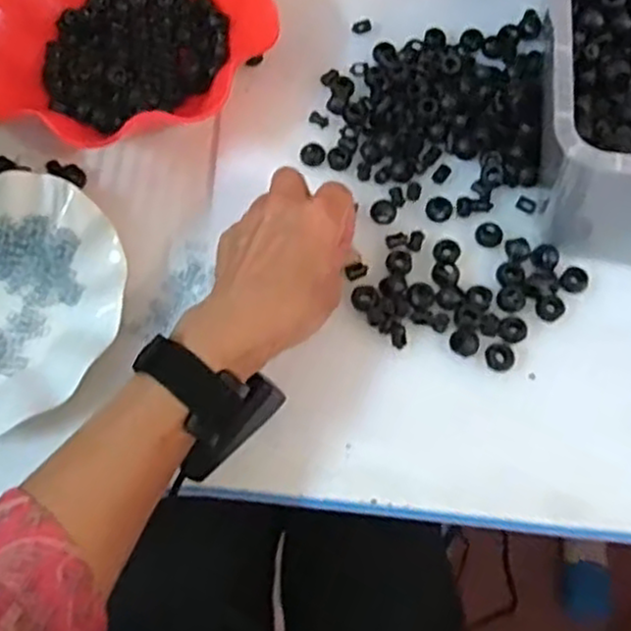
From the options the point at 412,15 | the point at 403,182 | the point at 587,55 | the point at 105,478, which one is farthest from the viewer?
the point at 412,15

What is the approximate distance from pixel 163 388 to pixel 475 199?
25.9 cm

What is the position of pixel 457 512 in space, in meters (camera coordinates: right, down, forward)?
(0.082, 0.113, 0.451)

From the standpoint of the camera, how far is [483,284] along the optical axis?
0.483m

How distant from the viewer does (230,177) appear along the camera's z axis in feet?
1.722

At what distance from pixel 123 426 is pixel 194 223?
0.195 m

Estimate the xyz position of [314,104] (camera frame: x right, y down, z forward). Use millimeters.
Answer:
(-2, -157, 538)

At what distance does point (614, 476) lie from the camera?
1.478ft

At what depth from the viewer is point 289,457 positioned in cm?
45.5

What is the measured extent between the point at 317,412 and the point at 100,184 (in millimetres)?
237

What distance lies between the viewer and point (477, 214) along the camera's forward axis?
0.507 metres

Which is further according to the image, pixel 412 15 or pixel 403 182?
pixel 412 15

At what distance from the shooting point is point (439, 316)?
0.474 m

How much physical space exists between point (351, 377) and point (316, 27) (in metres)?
0.287

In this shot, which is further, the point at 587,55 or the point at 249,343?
the point at 587,55

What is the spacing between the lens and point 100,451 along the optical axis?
14.10 inches

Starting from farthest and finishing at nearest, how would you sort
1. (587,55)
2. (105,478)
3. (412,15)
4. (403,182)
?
(412,15), (403,182), (587,55), (105,478)

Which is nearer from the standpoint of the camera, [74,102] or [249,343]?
[249,343]

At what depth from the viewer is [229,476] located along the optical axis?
445mm

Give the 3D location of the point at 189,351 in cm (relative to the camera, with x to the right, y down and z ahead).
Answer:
(-6.4, 1.7, 37.6)

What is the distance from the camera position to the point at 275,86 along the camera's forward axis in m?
0.552

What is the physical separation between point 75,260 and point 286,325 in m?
0.181

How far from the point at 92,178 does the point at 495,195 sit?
0.952ft
